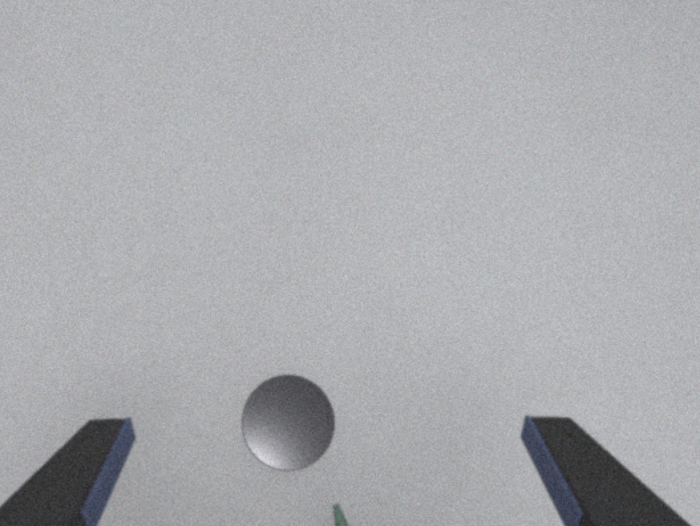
> Which of the two, the coin near (287, 423) or the point at (411, 221), is further from the camera?
The point at (411, 221)
> Distance from the coin near (287, 423) to the point at (682, 371)? Answer in cm. Roughly is fine.
13 cm
> What's the camera's distance to the point at (363, 169)? Answer in cm. Roughly is fine.
18 cm
> The point at (682, 371) — depth? Answer in cm. Roughly is fine.
17 cm
